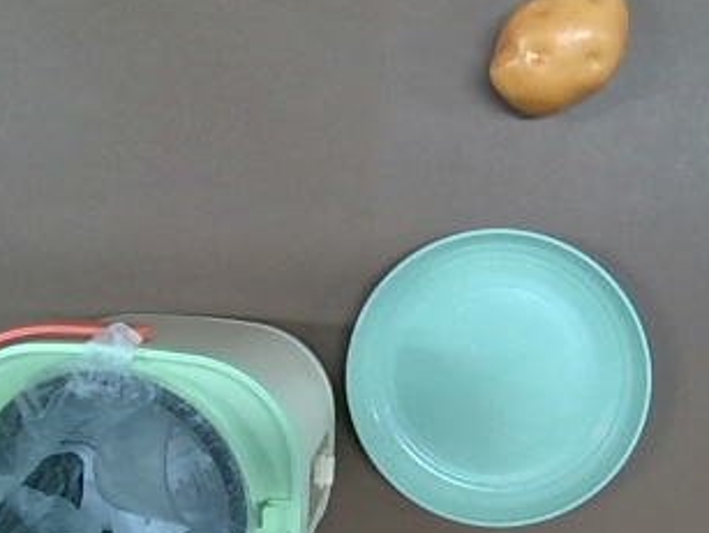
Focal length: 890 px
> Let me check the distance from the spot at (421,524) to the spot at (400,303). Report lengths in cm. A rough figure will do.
Close to 16cm.
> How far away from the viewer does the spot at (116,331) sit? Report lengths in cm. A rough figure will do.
Approximately 46cm.
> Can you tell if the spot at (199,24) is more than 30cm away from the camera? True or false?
True.
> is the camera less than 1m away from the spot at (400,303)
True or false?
True.
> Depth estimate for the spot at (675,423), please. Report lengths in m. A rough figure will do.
Somewhere near 0.58m.
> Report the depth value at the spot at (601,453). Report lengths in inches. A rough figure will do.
Somewhere near 23in.
